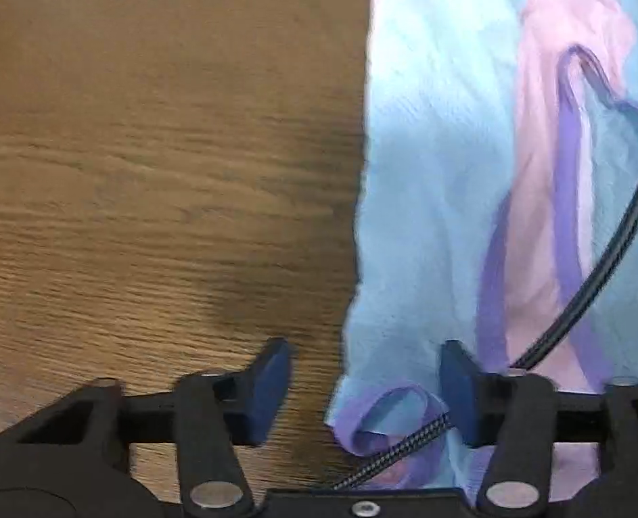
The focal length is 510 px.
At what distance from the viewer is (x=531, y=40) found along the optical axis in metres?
0.207

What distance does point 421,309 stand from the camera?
0.571ft

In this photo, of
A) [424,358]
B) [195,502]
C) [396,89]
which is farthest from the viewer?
[396,89]

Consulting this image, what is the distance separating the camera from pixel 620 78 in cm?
20.2

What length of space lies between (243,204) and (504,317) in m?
0.106

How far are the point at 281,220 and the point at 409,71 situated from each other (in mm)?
85

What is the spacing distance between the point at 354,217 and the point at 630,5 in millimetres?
204

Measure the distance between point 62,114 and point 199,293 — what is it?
0.111 meters

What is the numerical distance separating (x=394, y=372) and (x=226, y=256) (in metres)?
0.074

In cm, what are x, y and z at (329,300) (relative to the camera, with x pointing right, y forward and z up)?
(0.4, 18.2, -1.5)

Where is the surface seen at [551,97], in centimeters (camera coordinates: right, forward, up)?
(10.2, 19.8, 7.1)

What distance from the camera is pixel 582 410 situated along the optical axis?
82 mm

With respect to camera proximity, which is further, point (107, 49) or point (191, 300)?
point (107, 49)

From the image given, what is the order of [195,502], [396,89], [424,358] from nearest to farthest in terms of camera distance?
[195,502] < [424,358] < [396,89]

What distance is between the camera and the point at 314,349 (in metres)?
0.177

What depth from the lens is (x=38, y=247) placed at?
18.8 centimetres

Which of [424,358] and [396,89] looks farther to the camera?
[396,89]

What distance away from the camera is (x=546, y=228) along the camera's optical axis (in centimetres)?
18.2

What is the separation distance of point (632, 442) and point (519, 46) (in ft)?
0.642

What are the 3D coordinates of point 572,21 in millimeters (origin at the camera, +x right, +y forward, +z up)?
(127, 212, 120)

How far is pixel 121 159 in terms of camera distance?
199 mm

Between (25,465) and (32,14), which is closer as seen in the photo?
(25,465)

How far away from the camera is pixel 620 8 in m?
0.216
